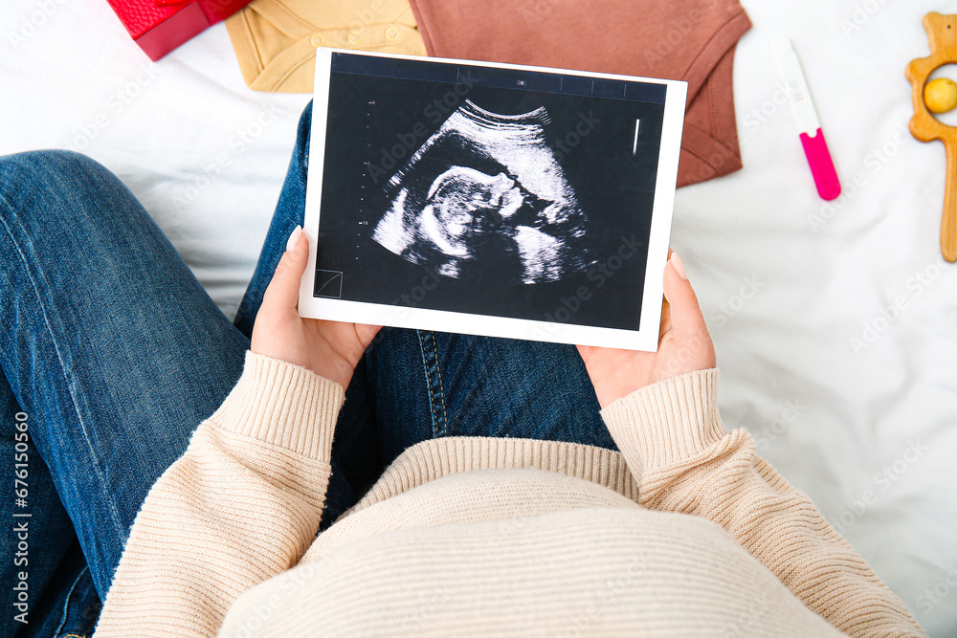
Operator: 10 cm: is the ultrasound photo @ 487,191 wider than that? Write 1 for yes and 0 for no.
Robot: 1
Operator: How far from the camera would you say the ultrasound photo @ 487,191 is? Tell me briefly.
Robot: Around 40.1 cm.
